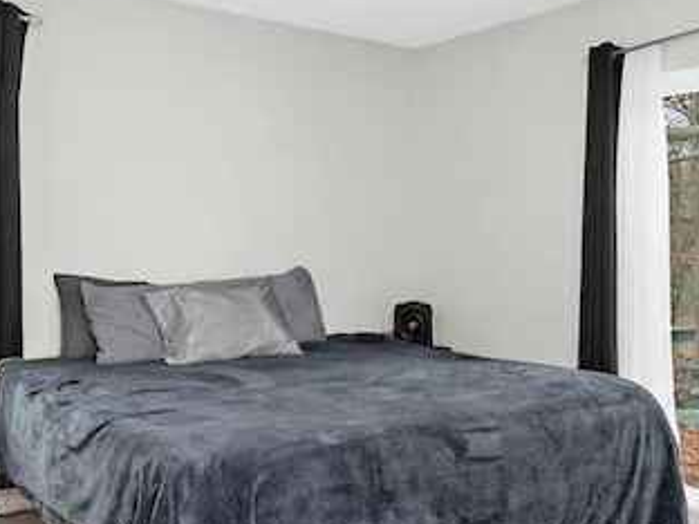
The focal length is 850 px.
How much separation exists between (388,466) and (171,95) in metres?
2.80

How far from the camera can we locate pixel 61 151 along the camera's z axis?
415 centimetres

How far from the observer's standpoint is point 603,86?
4207 millimetres

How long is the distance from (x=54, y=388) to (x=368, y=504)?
139 cm

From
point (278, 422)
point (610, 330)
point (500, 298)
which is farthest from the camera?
point (500, 298)

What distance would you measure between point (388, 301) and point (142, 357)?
2.06 meters

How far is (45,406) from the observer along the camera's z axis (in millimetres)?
2996

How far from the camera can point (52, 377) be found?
10.8 ft

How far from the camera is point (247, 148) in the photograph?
4.81m

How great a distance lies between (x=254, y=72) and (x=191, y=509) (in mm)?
3270

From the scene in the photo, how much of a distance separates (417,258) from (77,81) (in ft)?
8.01

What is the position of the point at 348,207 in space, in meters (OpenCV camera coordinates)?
(-0.01, -0.34, 5.27)

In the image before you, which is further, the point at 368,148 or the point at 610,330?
the point at 368,148

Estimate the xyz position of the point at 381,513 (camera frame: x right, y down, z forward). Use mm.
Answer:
(89, 695, 2346)

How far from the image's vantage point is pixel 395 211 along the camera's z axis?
5.50 m

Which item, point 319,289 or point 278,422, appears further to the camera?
point 319,289

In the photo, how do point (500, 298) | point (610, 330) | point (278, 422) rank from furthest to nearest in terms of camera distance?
point (500, 298), point (610, 330), point (278, 422)

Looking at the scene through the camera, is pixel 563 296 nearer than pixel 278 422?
No

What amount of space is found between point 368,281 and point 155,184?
5.09ft

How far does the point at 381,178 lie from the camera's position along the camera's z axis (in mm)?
5427

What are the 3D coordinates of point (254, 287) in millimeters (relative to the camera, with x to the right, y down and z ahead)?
(-486, 130, 4305)

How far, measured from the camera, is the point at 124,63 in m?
4.35

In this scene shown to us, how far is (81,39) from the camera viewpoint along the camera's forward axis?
166 inches
